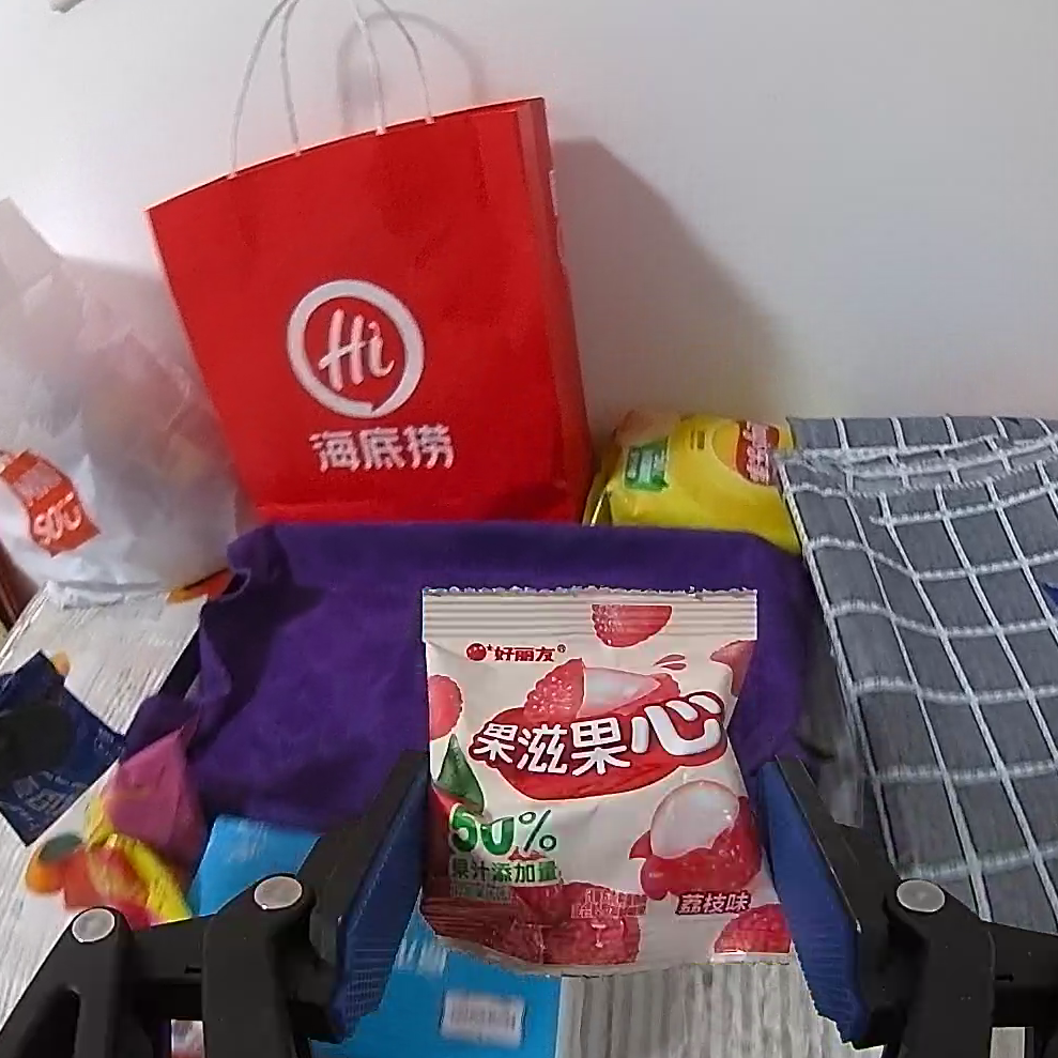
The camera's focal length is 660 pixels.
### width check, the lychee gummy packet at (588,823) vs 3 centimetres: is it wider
Yes.

